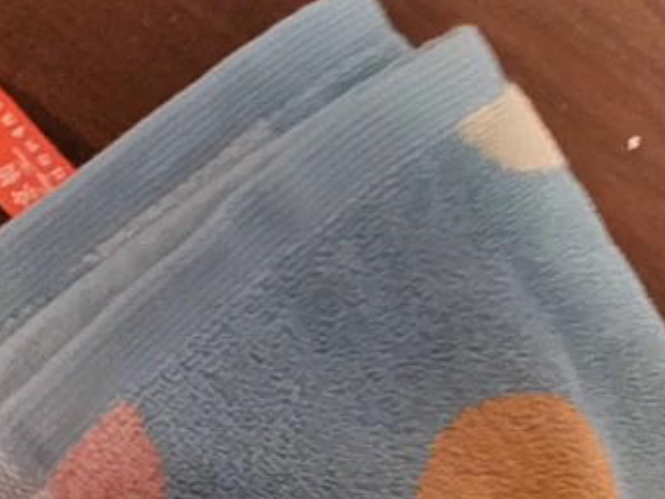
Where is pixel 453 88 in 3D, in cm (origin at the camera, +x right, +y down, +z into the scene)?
(2.5, -3.4, 13.4)

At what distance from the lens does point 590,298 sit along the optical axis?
0.138 m

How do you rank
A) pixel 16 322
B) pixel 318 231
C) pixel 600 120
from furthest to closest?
pixel 600 120
pixel 318 231
pixel 16 322

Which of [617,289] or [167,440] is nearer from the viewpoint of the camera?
[167,440]

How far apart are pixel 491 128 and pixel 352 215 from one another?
1.47 inches

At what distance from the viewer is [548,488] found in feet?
0.414

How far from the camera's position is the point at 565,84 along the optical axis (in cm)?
17.1

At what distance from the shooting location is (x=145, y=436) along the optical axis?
4.18 inches

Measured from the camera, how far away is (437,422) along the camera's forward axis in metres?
0.123

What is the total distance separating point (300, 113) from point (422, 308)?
0.147 feet

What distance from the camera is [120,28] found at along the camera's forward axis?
5.15 inches

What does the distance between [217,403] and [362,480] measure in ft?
0.100

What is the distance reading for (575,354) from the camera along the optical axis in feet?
0.442

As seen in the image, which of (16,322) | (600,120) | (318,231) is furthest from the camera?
(600,120)

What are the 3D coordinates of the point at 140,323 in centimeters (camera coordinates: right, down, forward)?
(-3.3, 1.3, 10.8)

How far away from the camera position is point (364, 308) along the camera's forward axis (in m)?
0.123

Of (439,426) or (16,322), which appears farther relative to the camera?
(439,426)

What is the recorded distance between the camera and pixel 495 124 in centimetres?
13.6

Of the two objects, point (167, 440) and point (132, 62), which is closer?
point (167, 440)

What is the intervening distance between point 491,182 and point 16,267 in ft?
0.310

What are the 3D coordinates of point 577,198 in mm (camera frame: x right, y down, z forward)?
(55, -11, 140)
